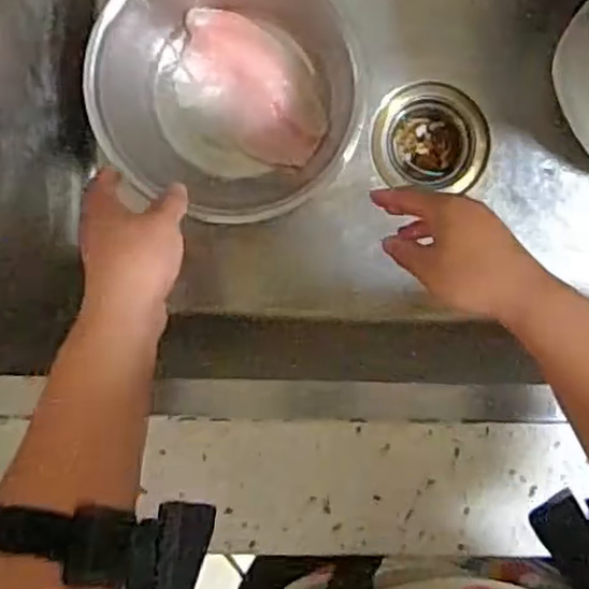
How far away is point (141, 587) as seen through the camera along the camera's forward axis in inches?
16.47

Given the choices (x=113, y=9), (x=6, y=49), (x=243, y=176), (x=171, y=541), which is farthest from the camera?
(x=243, y=176)

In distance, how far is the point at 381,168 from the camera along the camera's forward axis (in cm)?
67.3

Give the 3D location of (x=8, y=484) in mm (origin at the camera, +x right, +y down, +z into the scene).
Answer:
(-138, 91, 396)

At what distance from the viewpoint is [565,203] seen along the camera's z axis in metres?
0.68

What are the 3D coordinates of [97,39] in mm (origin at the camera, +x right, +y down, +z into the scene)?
(-147, -192, 564)

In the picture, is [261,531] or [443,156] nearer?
[261,531]

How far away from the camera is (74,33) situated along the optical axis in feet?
1.98

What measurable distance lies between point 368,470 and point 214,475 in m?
0.10

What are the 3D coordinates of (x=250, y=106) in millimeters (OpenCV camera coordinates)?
(-37, -163, 644)

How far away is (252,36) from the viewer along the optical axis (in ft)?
2.08

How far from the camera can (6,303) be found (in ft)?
1.67

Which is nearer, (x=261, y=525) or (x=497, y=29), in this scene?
(x=261, y=525)

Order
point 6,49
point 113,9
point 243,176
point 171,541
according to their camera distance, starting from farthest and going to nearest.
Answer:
point 243,176 → point 113,9 → point 6,49 → point 171,541

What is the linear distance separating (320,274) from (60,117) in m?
0.25

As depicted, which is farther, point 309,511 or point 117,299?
point 309,511

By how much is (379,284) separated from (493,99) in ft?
0.69

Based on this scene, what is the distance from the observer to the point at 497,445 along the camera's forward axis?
0.51 metres

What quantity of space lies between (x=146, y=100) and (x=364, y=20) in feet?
0.69

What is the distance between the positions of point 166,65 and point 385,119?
197mm

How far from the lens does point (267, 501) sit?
0.51 meters

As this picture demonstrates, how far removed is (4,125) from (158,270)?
0.16 meters

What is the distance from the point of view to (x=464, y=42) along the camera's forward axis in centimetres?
67.4
